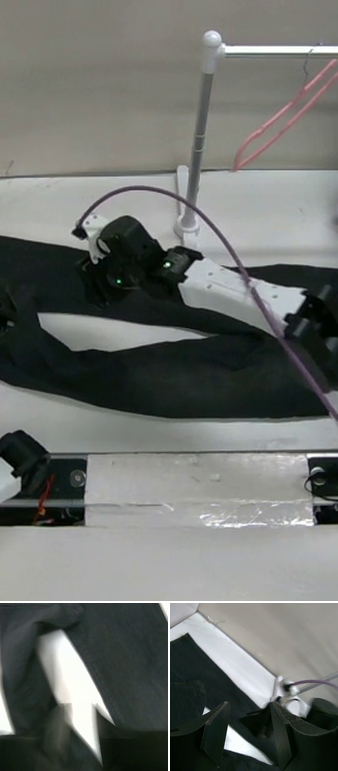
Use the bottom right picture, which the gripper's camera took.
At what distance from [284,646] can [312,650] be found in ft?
0.453

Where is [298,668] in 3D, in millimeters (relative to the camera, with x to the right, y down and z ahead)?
(251, -104, 773)

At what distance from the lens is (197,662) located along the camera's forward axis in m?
0.518

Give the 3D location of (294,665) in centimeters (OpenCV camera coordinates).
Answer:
(22.7, -12.2, 76.2)

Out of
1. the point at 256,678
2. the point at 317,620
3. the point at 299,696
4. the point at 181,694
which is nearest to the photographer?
the point at 181,694

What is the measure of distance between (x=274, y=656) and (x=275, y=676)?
0.428 feet

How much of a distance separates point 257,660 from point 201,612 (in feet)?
1.180

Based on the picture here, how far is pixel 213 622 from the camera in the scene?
665 mm

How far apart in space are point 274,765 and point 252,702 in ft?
0.872

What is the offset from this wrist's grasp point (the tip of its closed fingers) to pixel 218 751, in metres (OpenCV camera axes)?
(-0.022, 0.031, -0.045)

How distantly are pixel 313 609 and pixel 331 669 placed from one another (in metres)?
0.341

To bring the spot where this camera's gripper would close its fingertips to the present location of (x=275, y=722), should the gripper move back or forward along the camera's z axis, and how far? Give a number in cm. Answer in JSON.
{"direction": "back", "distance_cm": 3.3}

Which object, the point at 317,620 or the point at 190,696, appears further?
the point at 317,620

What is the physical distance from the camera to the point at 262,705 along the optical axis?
2.103ft

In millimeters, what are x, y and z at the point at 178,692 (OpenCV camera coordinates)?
(-234, 16, 421)

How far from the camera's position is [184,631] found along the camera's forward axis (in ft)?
1.803

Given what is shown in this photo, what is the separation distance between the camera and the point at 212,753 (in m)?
0.090

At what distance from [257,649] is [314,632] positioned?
0.287 metres

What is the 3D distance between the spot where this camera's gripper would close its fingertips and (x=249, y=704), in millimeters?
441

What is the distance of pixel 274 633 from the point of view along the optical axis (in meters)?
0.652

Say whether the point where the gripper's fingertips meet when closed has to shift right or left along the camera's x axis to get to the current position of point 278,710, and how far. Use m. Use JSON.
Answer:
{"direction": "right", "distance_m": 0.025}

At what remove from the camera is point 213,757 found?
92 mm

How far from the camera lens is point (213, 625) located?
0.673 metres

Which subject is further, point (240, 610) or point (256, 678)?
point (256, 678)

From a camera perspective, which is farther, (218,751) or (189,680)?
(189,680)

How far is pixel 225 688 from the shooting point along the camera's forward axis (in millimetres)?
546

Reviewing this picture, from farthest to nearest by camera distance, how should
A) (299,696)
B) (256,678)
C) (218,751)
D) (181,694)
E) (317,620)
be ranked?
(299,696)
(256,678)
(317,620)
(181,694)
(218,751)
